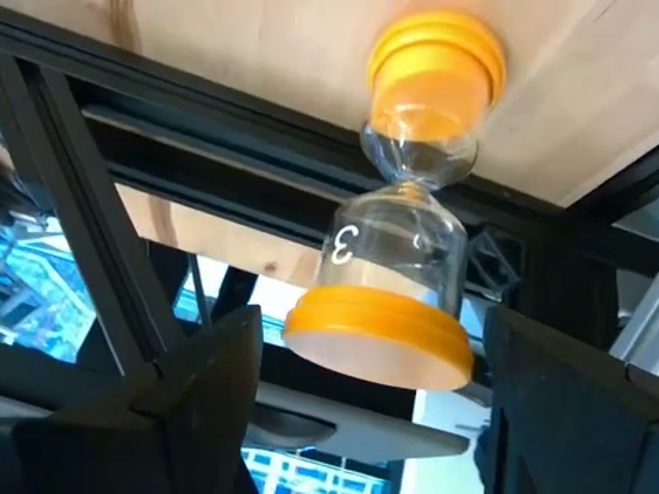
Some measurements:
What depth would a depth sensor at the camera report for the spot at (592, 298)?
=> 16.9 centimetres.
Would you say the orange sand timer at (404, 235) or the spot at (10, 114) is farther from the camera?
=> The spot at (10, 114).
Tell me whether the spot at (429, 59) is closer to the camera than the spot at (295, 59). Answer yes or no.
=> Yes.
How far from the camera would you say the spot at (586, 332) is?
=> 16.2 centimetres.
